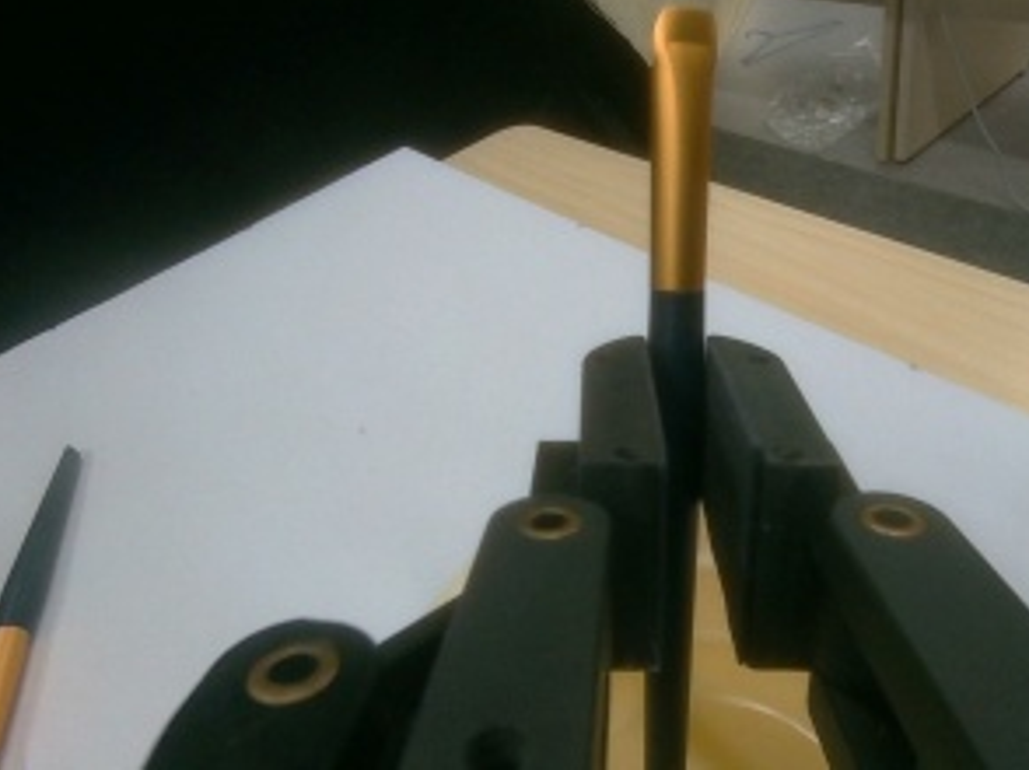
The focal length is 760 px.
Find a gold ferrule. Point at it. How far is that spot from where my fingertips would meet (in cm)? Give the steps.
Where the fingertips would meet: at (664, 394), depth ≈ 11.2 cm
Gold ferrule: at (684, 43), depth ≈ 8.4 cm
Ahead = object depth − fingertip depth = 8.4 − 11.2 = -2.8 cm
Right of the fingertips ≈ 0.0 cm
Down from the fingertips ≈ -4.1 cm
Distance = √(ahead² + right² + down²) = √((-2.8)² + 0.0² + (-4.1)²) = 5.0 cm
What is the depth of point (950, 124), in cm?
169.6
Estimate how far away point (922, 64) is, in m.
1.544
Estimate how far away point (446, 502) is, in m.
0.287
